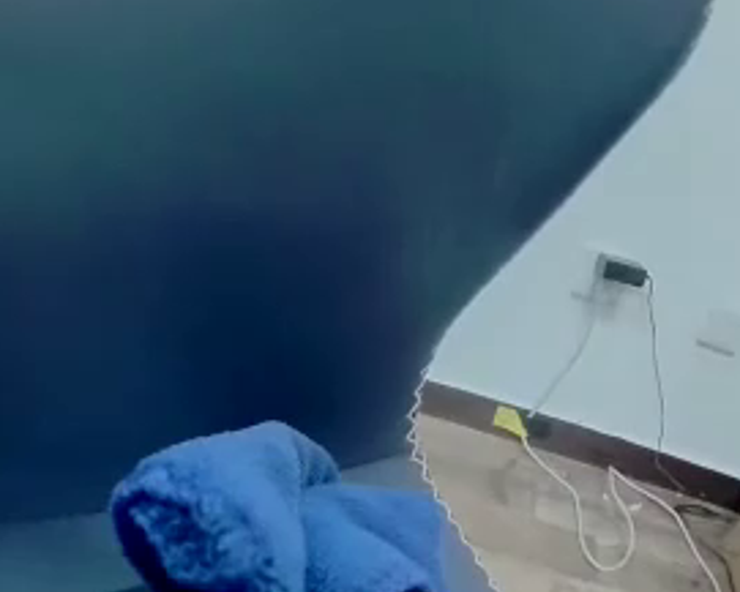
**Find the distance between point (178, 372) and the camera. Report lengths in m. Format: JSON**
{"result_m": 0.119}

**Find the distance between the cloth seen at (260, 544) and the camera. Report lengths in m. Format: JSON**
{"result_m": 0.068}

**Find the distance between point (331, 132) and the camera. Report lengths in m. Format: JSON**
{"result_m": 0.100}

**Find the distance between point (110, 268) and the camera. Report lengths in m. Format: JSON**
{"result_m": 0.093}

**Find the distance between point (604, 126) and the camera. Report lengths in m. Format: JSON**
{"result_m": 0.130}

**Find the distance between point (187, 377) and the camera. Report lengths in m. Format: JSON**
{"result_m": 0.121}

